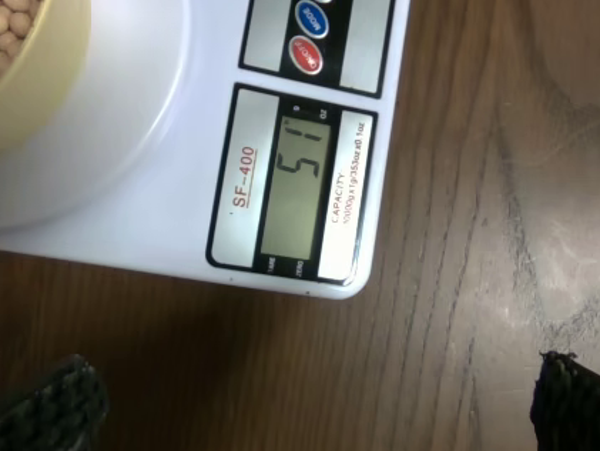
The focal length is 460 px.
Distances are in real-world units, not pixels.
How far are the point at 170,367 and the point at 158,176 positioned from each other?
0.08 m

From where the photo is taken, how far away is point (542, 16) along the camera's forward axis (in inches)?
8.05

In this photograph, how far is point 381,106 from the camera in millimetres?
181

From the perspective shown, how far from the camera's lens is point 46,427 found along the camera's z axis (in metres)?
0.08

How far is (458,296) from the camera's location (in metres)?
0.19

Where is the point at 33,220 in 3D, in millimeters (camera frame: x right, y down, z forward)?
(-84, -2, 150)

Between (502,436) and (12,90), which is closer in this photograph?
(12,90)

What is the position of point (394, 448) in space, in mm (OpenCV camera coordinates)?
(39, 92, 189)

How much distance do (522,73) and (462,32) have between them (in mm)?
33

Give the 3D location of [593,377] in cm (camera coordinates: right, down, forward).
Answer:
(5.3, 2.7, 8.1)

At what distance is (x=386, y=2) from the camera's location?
18.4 cm

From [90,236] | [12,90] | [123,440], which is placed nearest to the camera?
[12,90]

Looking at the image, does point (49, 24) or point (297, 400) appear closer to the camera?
point (49, 24)

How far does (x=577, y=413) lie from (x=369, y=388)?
0.391 feet

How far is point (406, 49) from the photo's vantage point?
0.658 ft

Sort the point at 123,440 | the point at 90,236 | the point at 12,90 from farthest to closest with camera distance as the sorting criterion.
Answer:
the point at 123,440, the point at 90,236, the point at 12,90

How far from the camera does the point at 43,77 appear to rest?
4.85 inches

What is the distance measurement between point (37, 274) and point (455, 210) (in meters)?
0.17

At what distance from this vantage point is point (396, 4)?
0.18 meters

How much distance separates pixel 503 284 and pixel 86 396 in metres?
0.17

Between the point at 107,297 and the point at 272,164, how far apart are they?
86mm

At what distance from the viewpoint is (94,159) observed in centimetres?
15.1

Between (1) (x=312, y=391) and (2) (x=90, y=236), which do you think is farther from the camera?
(1) (x=312, y=391)
